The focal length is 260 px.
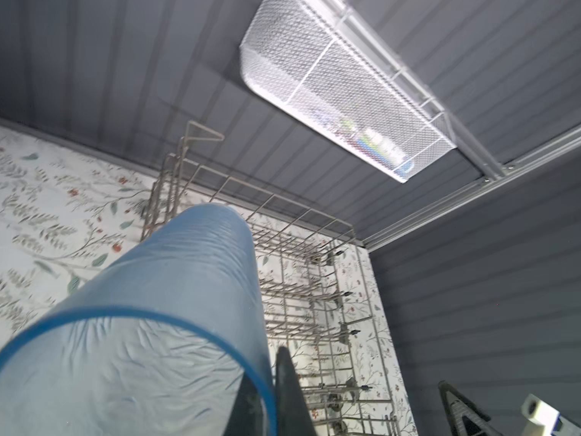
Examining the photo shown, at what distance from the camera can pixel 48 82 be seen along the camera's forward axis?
408mm

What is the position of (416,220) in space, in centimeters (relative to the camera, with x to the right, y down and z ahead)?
(43.0, 0.8, 92.9)

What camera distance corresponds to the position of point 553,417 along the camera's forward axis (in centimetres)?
38.1

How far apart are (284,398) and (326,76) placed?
35.7 centimetres

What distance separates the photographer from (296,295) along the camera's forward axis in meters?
0.689

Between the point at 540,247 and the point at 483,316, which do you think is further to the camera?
the point at 483,316

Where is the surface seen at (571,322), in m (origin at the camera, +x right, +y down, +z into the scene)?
(0.610, 0.213, 0.622)

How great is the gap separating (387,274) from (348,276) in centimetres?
19.8

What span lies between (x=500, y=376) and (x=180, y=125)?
3.085ft

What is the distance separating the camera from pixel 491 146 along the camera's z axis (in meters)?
0.693

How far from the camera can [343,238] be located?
968 millimetres

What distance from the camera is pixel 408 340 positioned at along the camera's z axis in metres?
0.875

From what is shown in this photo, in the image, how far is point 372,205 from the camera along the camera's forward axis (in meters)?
0.860

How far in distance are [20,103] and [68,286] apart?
335 mm

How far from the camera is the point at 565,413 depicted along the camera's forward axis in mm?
596

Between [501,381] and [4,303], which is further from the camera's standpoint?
[501,381]

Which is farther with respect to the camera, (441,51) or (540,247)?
(540,247)

